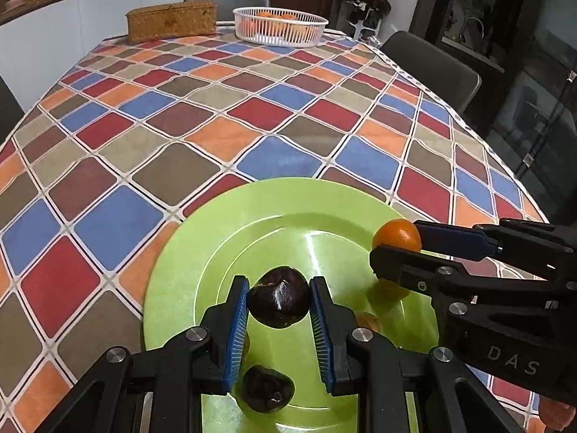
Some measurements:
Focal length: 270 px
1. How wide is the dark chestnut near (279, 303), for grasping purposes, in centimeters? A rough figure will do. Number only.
3
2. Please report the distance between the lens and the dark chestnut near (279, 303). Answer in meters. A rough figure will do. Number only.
0.10
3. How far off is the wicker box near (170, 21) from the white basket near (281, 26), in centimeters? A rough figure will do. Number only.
30
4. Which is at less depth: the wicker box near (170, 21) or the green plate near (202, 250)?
green plate
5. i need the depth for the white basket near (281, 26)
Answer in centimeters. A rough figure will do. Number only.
55
